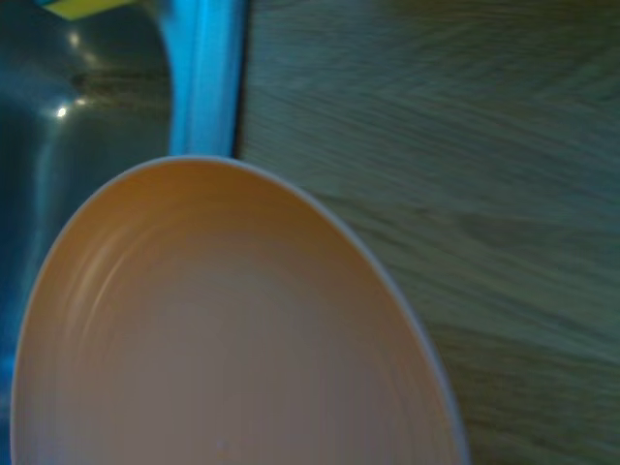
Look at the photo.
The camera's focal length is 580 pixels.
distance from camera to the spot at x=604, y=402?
21.4cm

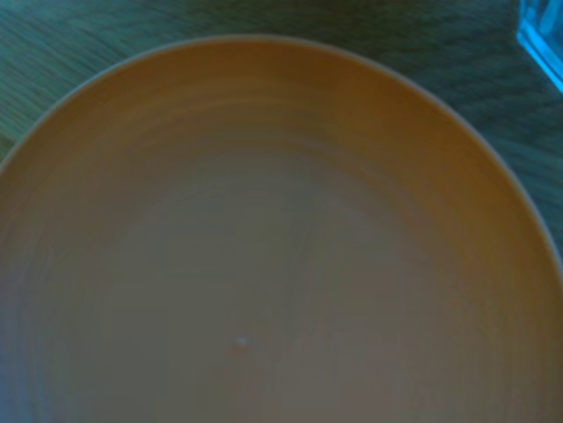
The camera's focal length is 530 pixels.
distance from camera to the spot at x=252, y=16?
19.4cm

